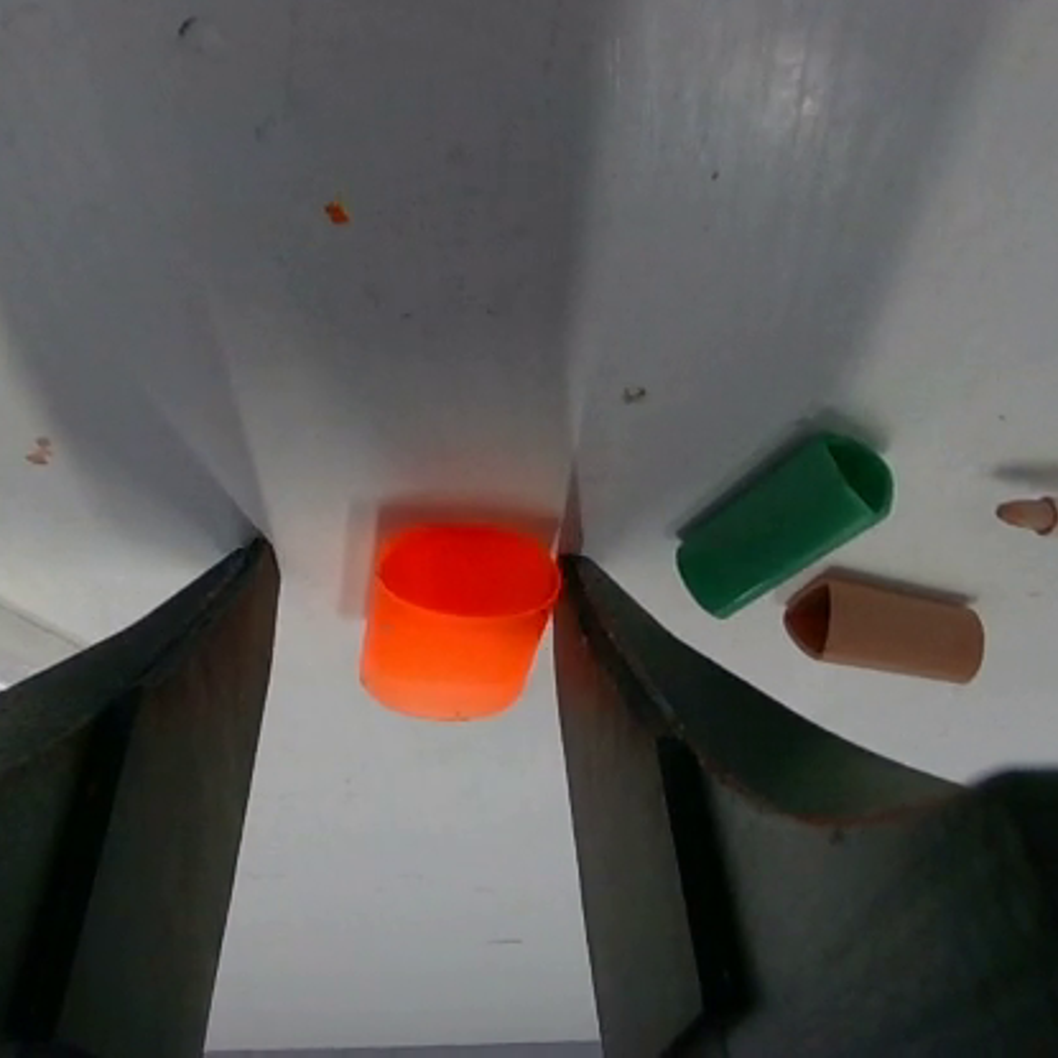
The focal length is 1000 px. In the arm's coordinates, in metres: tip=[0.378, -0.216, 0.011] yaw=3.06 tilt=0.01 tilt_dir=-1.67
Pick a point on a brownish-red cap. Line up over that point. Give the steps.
Brownish-red cap: pixel (888, 628)
Where the gripper would land: (413, 571)
Error right in the picture ≈ 0.074 m
Error up in the picture ≈ -0.010 m
Picture right, in the arm's axes = (cos(yaw), sin(yaw)) = (cos(3.06), sin(3.06)) = (-0.997, 0.082)
Picture up, in the arm's axes = (-sin(yaw), cos(yaw)) = (-0.082, -0.997)
Move = error right × picture right + error up × picture up = 0.074 × (-0.997, 0.082) + (-0.010) × (-0.082, -0.997) = (-0.073, 0.016) m
New position = tip + move = (0.378, -0.216) + (-0.073, 0.016) = (0.305, -0.200) m
Length of the move = √((-0.073)² + 0.016²) = 0.075 m
Already lined up (within 0.02 m)? 0.075 ≥ 0.02, so no
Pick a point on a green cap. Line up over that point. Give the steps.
Green cap: pixel (786, 523)
Where the gripper would land: (413, 571)
Error right in the picture ≈ 0.050 m
Error up in the picture ≈ 0.020 m
Picture right, in the arm's axes = (cos(yaw), sin(yaw)) = (cos(3.06), sin(3.06)) = (-0.997, 0.082)
Picture up, in the arm's axes = (-sin(yaw), cos(yaw)) = (-0.082, -0.997)
Move = error right × picture right + error up × picture up = 0.050 × (-0.997, 0.082) + 0.020 × (-0.082, -0.997) = (-0.051, -0.016) m
New position = tip + move = (0.378, -0.216) + (-0.051, -0.016) = (0.327, -0.232) m
Length of the move = √((-0.051)² + (-0.016)²) = 0.053 m
Already lined up (within 0.02 m)? 0.053 ≥ 0.02, so no
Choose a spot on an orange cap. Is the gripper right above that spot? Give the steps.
Orange cap: pixel (457, 615)
Where the gripper would land: (413, 571)
Error right in the picture ≈ 0.007 m
Error up in the picture ≈ 0.011 m (measured in the arm's xy plane; from this camera angle, the point appears below the landing spot)
Picture right, in the arm's axes = (cos(yaw), sin(yaw)) = (cos(3.06), sin(3.06)) = (-0.997, 0.082)
Picture up, in the arm's axes = (-sin(yaw), cos(yaw)) = (-0.082, -0.997)
Move = error right × picture right + error up × picture up = 0.007 × (-0.997, 0.082) + 0.011 × (-0.082, -0.997) = (-0.008, -0.010) m
New position = tip + move = (0.378, -0.216) + (-0.008, -0.010) = (0.370, -0.226) m
Length of the move = √((-0.008)² + (-0.010)²) = 0.013 m
Lined up (within 0.02 m)? 0.013 < 0.02, so yes
